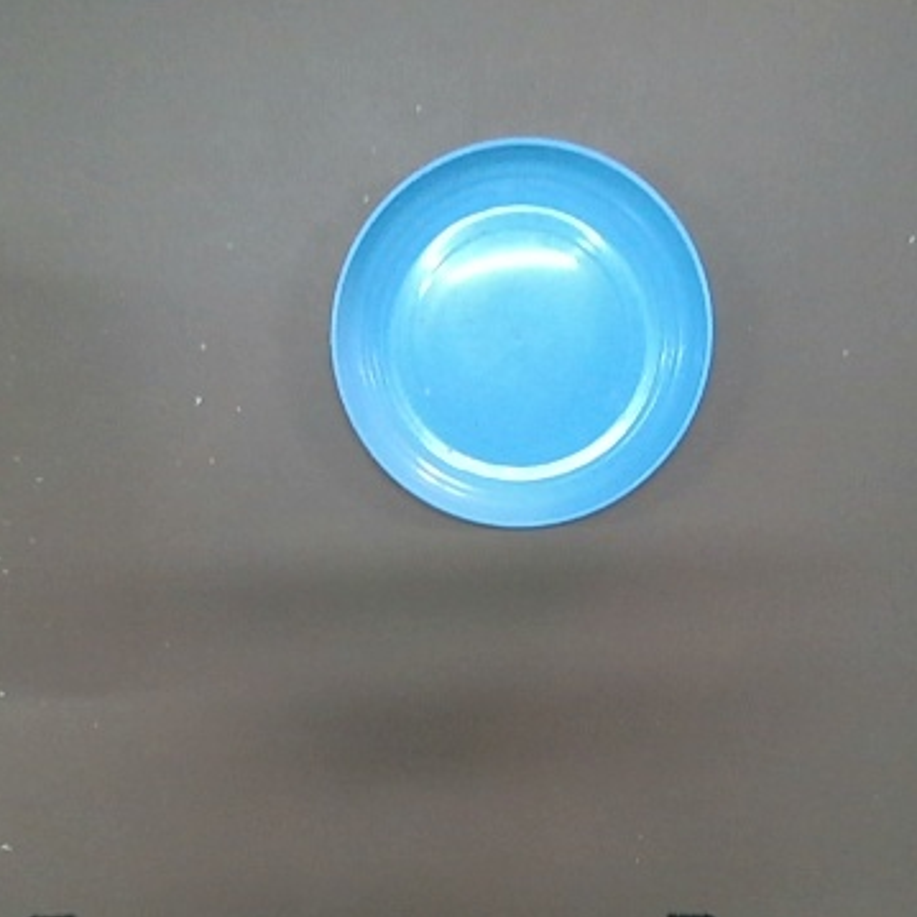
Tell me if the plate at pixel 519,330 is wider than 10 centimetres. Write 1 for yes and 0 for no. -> 1
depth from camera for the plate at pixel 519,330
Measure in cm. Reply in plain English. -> Measured from the camera, the plate at pixel 519,330 is 53.4 centimetres away.
